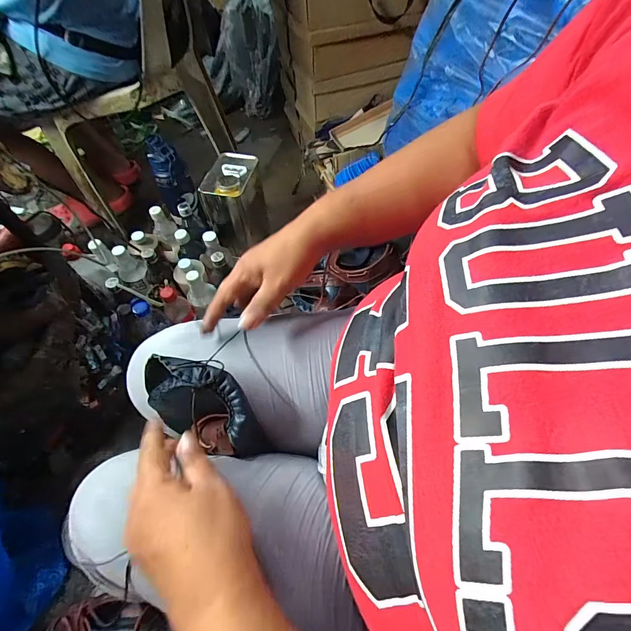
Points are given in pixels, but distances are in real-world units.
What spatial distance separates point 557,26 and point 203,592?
0.65 metres

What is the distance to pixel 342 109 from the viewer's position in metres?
1.01

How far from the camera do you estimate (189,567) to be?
7.66 inches

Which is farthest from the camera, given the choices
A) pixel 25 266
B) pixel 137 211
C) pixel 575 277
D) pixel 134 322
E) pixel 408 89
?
pixel 137 211

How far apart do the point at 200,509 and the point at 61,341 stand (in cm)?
51.5

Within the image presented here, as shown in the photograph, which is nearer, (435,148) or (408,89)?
(435,148)

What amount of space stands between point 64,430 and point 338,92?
105.0 centimetres

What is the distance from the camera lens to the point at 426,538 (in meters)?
0.14

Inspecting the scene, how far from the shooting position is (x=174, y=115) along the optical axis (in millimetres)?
1345

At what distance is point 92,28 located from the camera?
0.68 metres

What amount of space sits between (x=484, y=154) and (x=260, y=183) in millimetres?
903

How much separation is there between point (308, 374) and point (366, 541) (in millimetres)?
170

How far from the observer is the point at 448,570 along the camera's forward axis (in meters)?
0.13

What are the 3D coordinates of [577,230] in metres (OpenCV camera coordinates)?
(0.111, -0.036, 0.149)

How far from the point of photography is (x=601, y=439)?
0.12 meters

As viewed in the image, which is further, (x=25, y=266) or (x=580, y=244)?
(x=25, y=266)

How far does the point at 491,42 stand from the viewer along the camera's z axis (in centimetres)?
51.9

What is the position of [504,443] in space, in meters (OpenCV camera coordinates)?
(0.071, 0.048, 0.132)

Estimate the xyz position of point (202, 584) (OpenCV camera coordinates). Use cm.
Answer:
(-6.1, 14.5, 19.0)

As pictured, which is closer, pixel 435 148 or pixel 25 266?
pixel 435 148

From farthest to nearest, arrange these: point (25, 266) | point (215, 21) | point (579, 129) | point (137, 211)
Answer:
point (137, 211)
point (215, 21)
point (25, 266)
point (579, 129)

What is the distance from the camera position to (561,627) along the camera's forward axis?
0.333 ft

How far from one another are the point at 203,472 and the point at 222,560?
0.06 meters
